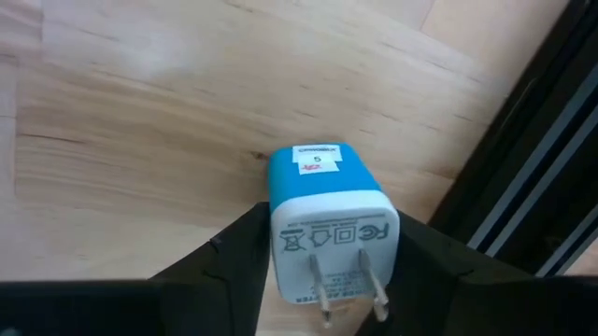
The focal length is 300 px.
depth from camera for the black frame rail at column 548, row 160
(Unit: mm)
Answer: 111 millimeters
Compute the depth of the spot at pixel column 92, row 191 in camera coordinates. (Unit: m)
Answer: 0.097 meters
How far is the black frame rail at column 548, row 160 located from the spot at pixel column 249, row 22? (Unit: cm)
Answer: 11.5 centimeters
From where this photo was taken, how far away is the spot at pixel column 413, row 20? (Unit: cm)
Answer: 9.5 centimeters
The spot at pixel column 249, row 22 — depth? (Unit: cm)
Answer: 8.5 centimeters
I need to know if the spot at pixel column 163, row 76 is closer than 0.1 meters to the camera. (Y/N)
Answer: Y
